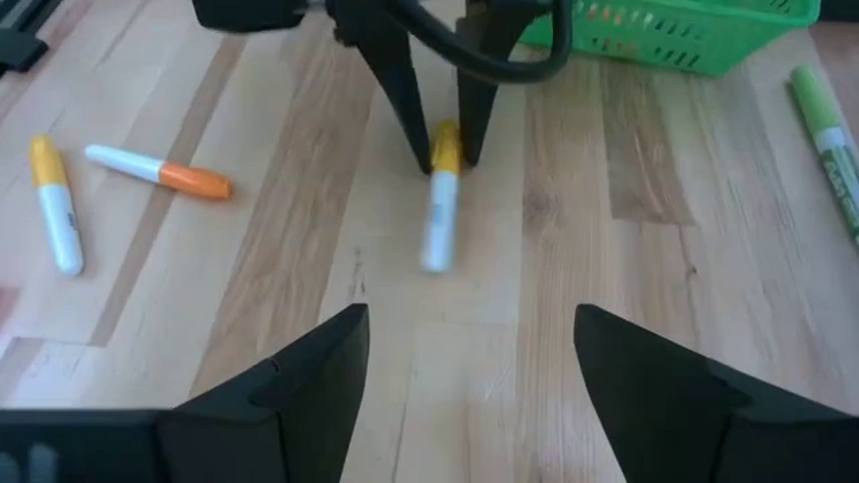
To shift a digital zoom from framing the yellow-capped marker @ [46, 163] to framing the orange-capped white marker @ [197, 181], which horizontal direction must the view pan in the image, left or right? Right
Should the camera swing left or right to bring the orange-capped white marker @ [197, 181] toward the centre of the view? Left
